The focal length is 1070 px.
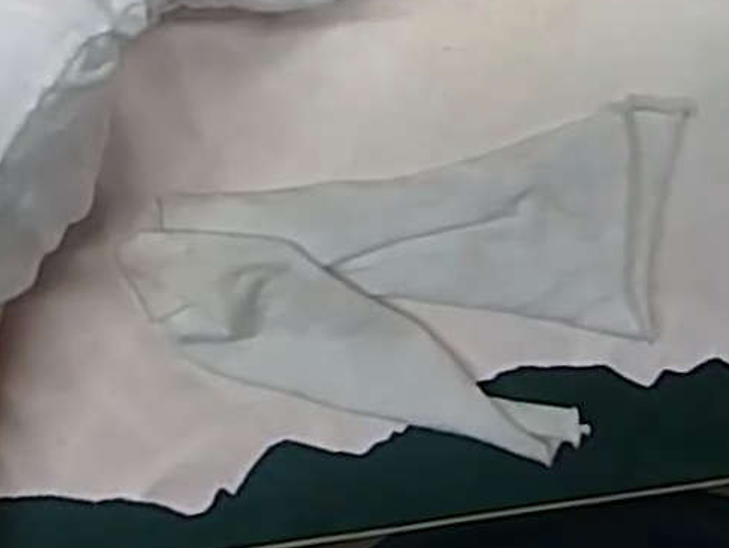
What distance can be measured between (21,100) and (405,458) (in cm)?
14.6

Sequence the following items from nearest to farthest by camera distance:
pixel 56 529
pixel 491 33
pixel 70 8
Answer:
pixel 70 8 → pixel 491 33 → pixel 56 529

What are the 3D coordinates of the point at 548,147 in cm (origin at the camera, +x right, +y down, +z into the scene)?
(4.7, -3.2, 27.1)

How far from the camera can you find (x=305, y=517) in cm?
29.5

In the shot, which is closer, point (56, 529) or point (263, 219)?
point (263, 219)

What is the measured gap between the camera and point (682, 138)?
0.270m

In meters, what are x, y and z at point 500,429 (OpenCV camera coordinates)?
(0.035, 0.041, 0.277)

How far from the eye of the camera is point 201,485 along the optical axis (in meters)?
0.296

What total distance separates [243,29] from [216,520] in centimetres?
13.2

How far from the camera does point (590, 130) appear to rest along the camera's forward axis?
0.270 m

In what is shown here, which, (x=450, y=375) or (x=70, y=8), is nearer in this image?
(x=70, y=8)

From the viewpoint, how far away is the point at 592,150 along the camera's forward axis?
0.889 ft

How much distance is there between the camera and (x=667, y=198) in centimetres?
27.3

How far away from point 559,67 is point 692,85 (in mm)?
34

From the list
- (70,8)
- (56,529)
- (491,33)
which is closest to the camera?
(70,8)

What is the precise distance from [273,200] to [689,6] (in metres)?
0.116

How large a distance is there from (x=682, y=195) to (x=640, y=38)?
4.2cm

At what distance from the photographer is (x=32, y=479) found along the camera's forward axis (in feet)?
0.972

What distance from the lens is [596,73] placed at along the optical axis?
27.1 cm

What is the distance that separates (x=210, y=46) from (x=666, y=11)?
0.377 feet

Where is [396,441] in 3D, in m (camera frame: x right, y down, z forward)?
(0.009, 0.046, 0.292)

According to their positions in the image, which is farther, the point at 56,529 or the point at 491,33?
the point at 56,529

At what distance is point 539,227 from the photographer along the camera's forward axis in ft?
0.899
